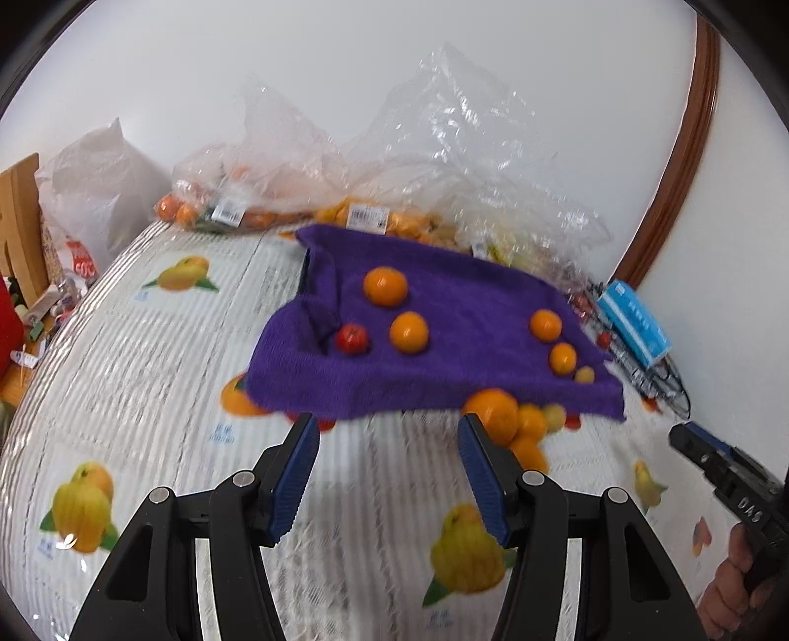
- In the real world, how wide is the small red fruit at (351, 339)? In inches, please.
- roughly 1.0 inches
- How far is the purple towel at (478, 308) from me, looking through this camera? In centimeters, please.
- The purple towel at (478, 308) sits about 34.5 centimeters away.
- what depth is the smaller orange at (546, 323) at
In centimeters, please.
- It's 32.1 centimeters away.
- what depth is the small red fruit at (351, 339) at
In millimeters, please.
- It's roughly 226 millimeters from the lens.
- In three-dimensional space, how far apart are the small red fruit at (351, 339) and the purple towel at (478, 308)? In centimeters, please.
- 18.2 centimeters or so.
